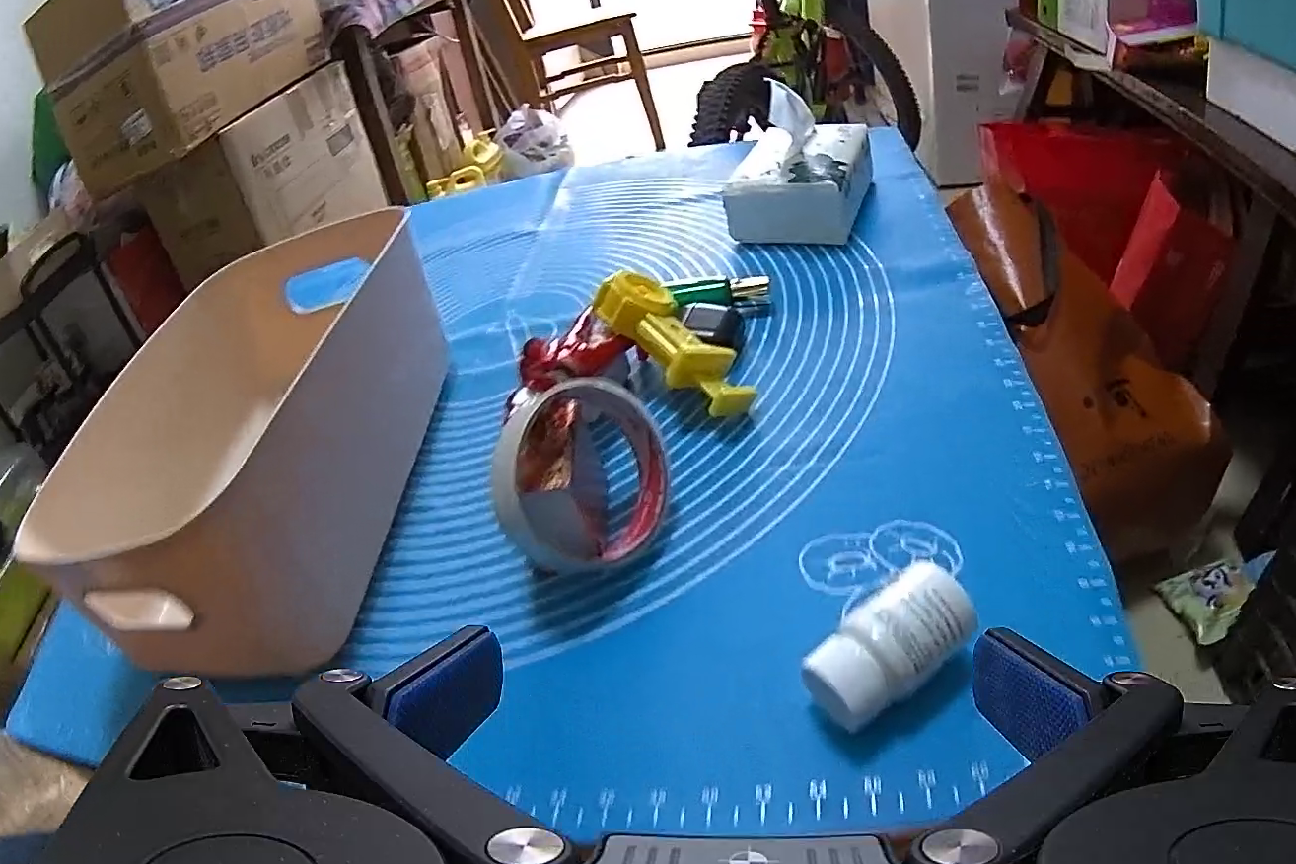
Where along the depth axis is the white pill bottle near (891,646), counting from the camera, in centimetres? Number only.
25.4
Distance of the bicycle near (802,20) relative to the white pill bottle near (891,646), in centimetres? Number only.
111.8
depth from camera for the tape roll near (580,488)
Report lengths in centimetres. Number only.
33.0
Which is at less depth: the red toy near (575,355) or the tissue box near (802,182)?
red toy
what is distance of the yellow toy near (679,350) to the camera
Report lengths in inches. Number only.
15.5
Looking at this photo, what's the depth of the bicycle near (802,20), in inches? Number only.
41.0
